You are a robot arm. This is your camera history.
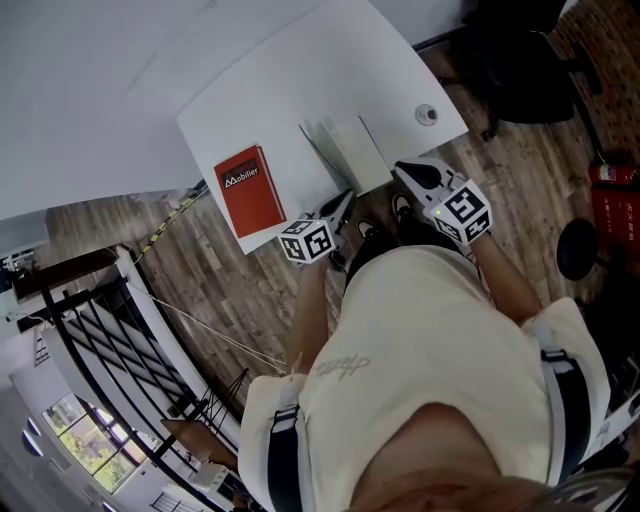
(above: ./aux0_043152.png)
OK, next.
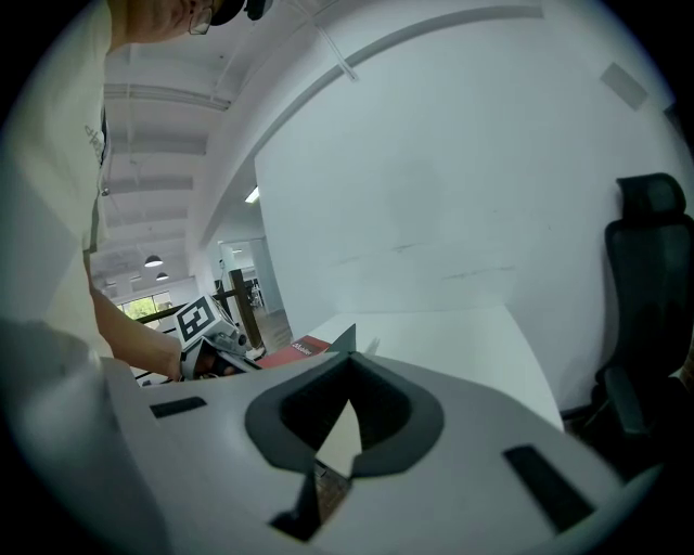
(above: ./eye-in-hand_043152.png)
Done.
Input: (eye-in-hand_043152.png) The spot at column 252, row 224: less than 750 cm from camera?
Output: yes
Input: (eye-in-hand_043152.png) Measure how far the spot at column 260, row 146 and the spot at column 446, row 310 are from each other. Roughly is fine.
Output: Roughly 165 cm.
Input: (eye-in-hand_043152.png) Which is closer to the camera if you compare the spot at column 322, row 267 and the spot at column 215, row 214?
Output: The spot at column 322, row 267 is nearer the lens.
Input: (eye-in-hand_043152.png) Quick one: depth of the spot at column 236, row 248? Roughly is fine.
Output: 407 cm.
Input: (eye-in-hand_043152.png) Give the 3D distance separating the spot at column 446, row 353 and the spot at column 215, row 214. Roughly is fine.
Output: I'd say 279 cm.
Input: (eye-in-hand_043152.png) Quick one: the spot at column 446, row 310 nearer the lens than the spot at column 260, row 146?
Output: yes
